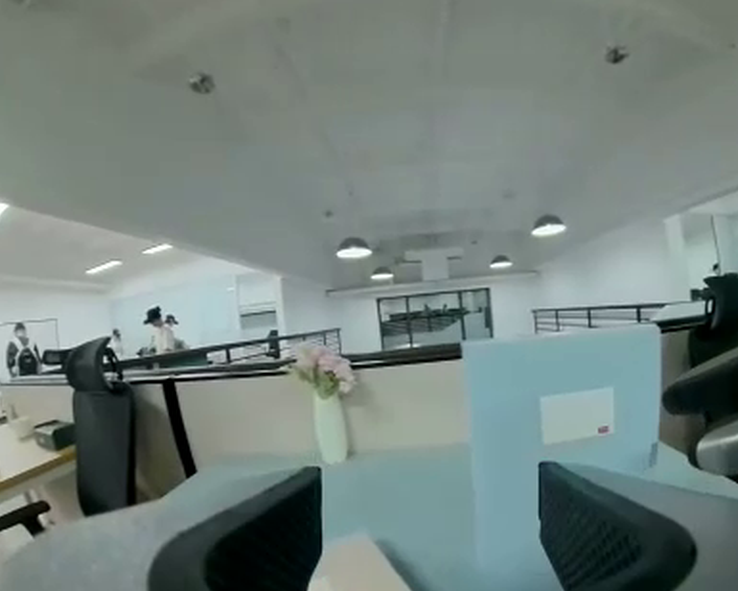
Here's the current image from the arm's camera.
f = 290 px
The distance between the lens and point (296,505) is 0.2 feet.
Of point (238,96) and point (474,254), the more remote from the camera is point (474,254).
Of point (271,208) and point (493,202), the one sitting further away is point (493,202).
Straight-line distance, point (397,315) to point (271,208): 14.3 feet.
Measured from the camera, the closer of point (443,106) and point (397,315) is point (443,106).
Point (238,96) and point (493,202) are 14.7 feet apart.
